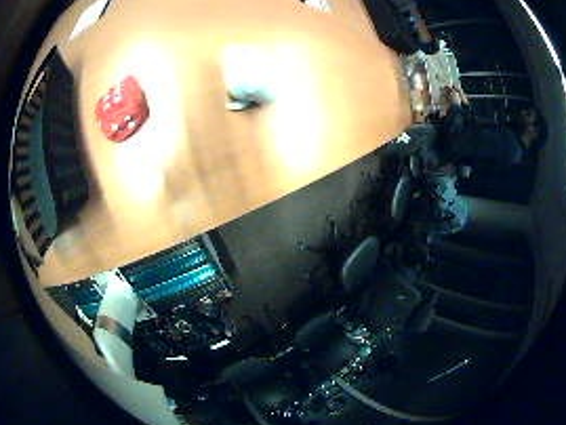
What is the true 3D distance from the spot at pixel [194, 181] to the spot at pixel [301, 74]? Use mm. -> Close to 393 millimetres.
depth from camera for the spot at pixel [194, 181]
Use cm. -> The spot at pixel [194, 181] sits about 29.2 centimetres away.
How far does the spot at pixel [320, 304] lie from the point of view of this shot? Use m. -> 1.968 metres from the camera.
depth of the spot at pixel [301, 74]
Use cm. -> About 32.3 centimetres.
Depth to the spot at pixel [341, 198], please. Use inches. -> Looks like 67.1 inches.
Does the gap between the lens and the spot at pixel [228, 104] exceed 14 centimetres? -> Yep.
